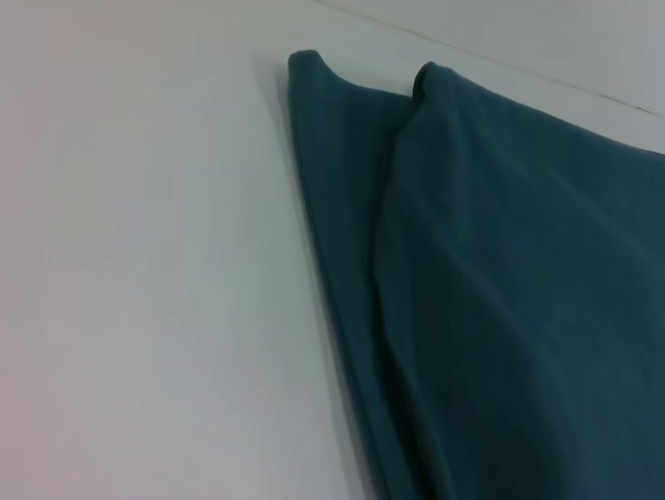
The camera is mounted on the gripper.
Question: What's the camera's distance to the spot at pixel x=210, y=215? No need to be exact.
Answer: 23cm

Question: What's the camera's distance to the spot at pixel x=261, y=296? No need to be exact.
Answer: 22cm

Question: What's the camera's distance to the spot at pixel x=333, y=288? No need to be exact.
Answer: 23cm

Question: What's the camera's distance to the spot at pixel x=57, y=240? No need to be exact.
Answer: 20cm

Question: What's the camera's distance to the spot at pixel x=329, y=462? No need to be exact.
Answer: 20cm

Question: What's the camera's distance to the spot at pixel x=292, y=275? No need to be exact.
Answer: 23cm

